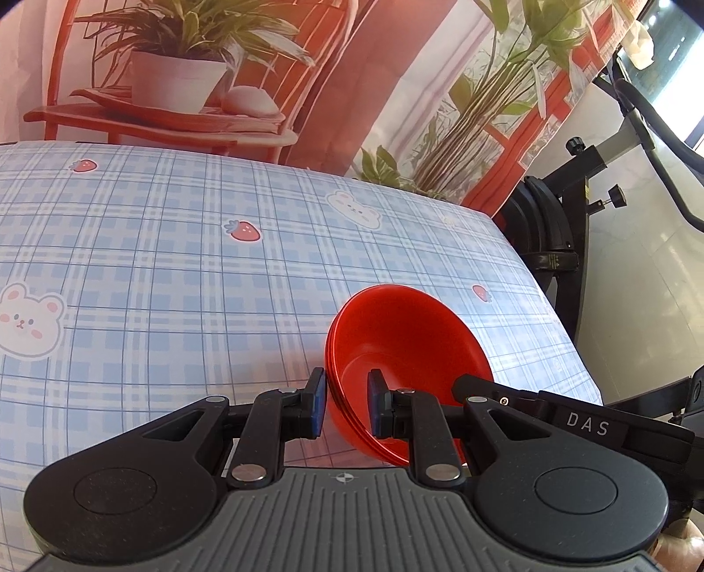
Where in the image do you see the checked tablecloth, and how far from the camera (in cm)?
(175,263), 21.2 cm

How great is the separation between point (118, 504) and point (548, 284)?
88.1 centimetres

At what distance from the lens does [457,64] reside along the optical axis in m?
0.413

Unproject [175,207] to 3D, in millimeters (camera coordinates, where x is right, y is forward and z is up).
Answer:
(-141, 242, 75)

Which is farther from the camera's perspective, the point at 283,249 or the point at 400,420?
the point at 283,249

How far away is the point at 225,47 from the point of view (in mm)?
316

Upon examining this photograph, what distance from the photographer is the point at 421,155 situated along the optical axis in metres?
0.576

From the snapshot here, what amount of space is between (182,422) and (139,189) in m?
0.242

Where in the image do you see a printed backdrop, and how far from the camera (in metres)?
(219,66), 0.338 metres

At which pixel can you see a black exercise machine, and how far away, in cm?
(572, 229), 63.6 cm

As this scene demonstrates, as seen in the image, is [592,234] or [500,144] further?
[592,234]

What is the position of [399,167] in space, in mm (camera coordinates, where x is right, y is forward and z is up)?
(104, 590, 248)

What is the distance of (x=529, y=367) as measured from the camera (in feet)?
1.056

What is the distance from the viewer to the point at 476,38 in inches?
14.54

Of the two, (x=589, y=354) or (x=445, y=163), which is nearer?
(x=445, y=163)

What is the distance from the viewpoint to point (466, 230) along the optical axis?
44.9 cm

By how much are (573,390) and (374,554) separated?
0.429 meters

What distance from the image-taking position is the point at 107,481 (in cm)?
4.6

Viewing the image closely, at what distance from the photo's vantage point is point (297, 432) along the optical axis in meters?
0.095

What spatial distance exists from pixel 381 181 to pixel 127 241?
0.496 metres
